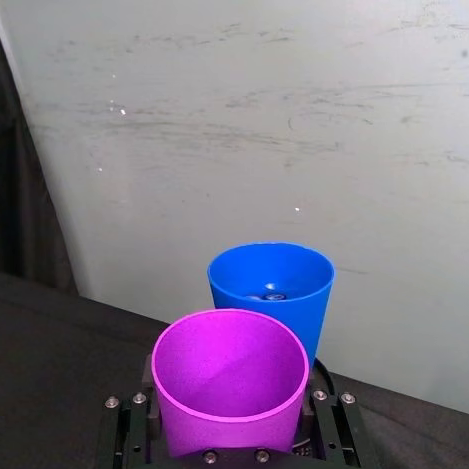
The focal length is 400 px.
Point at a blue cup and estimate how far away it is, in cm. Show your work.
Pixel: (281, 280)
Edge pixels: (223, 253), (324, 314)
Apparent span = √((324 - 223)² + (314 - 253)²) = 118 px
Actual span ≈ 6.3 cm
Depth = focal length × actual span / apparent span = 400 × 6.3 / 118 = 21.4 cm
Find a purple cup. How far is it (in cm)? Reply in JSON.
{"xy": [230, 369], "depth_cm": 16.0}
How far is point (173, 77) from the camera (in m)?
0.611
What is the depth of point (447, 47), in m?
0.420
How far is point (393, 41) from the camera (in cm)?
44.3
